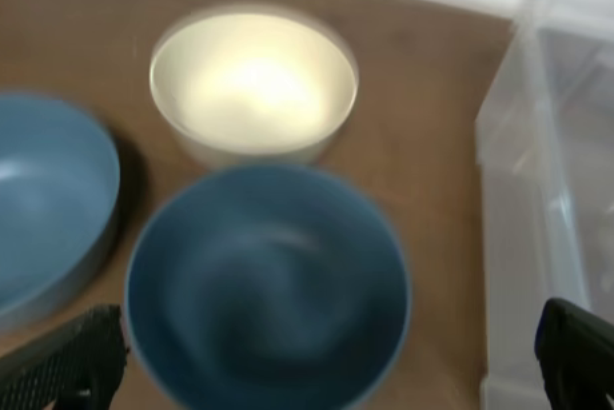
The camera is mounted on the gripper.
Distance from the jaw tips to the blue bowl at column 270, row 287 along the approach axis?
Close to 17.7 cm.
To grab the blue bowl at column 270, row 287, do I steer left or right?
Going by the photo, left.
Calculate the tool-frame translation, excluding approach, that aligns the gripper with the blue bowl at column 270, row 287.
Move the gripper 3.7 cm left and 14.5 cm down.
